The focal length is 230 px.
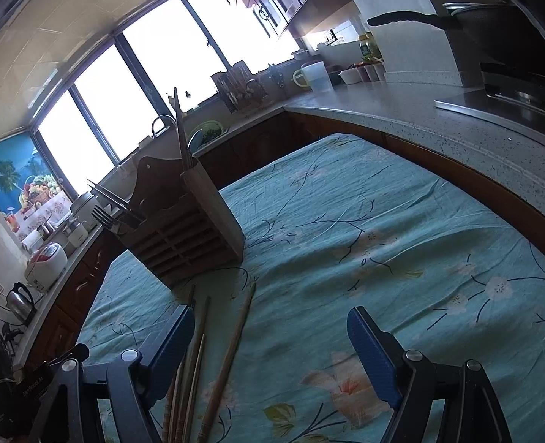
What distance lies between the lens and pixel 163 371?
0.067 meters

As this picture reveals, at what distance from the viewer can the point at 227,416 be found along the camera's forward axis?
0.446ft

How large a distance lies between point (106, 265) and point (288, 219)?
1431 millimetres

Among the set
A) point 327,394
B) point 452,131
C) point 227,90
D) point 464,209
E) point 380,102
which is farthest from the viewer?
point 227,90

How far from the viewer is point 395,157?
0.331m

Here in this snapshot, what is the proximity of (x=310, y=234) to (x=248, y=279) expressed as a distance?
0.293 ft

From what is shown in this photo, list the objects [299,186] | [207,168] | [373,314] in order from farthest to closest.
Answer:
[207,168] → [299,186] → [373,314]

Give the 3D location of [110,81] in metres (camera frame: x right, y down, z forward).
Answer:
(-1.452, -1.334, 1.473)

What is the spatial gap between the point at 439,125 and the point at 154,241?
416 millimetres

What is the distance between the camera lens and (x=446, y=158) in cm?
23.8

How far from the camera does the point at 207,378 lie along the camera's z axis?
177 mm

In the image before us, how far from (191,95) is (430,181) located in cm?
204.5

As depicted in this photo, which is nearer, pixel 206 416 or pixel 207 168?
pixel 206 416

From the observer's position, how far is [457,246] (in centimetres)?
16.0

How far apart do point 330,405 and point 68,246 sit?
6.264 ft

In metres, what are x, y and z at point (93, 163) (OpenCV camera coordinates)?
(-1.745, -0.620, 1.760)

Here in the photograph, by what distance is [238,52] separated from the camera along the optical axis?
1667mm

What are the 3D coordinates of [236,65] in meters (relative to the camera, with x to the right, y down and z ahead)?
(-0.271, -1.214, 1.507)

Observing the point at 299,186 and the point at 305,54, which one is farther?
the point at 305,54

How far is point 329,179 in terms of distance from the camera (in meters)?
0.360

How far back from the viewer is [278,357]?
167 mm

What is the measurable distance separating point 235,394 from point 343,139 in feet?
1.612

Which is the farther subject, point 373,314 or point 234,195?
point 234,195
